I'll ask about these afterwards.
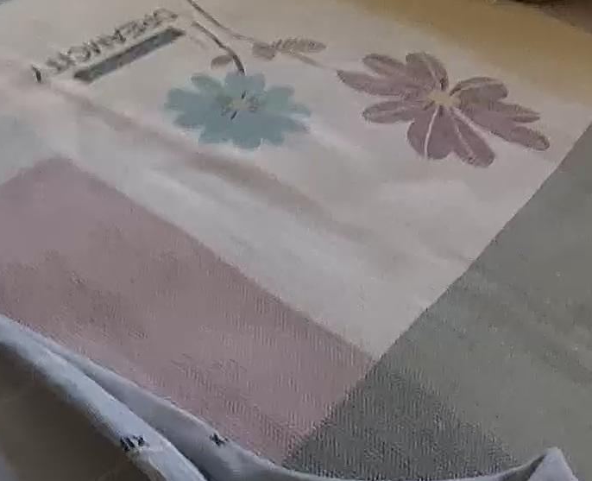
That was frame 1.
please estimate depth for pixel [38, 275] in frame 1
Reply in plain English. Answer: Estimated at 22.1 cm.
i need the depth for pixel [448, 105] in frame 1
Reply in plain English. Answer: That's 32.8 cm.
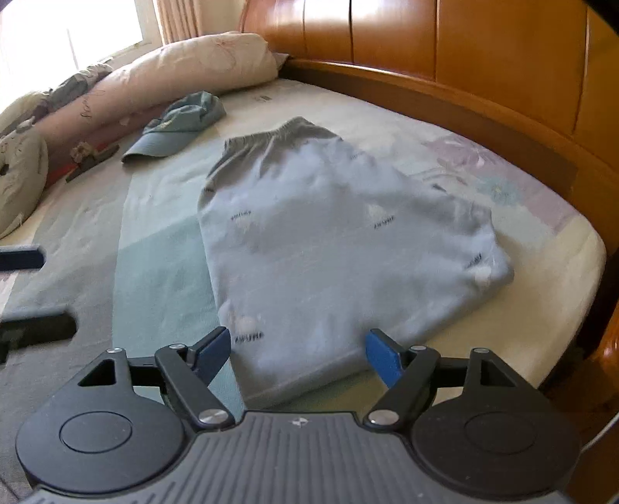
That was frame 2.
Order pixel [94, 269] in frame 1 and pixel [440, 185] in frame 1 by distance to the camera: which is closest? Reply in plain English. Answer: Pixel [94, 269] in frame 1 is in front.
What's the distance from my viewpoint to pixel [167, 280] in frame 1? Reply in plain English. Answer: 22.4 cm.
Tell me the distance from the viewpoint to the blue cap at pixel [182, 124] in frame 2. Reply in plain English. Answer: It's 48.0 cm away.
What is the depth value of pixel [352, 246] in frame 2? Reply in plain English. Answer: About 20.4 cm from the camera.
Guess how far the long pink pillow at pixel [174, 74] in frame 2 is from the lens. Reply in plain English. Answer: About 61.3 cm.
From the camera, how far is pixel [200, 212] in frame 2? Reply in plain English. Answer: Somewhere near 27.1 cm.
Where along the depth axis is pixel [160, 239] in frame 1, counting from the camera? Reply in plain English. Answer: It's roughly 23.8 cm from the lens.
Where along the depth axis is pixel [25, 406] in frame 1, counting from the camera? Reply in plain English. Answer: I'd estimate 17.1 cm.
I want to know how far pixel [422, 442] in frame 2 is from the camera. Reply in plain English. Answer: 4.7 cm or so.
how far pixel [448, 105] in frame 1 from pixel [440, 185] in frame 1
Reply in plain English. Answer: About 7.0 cm.
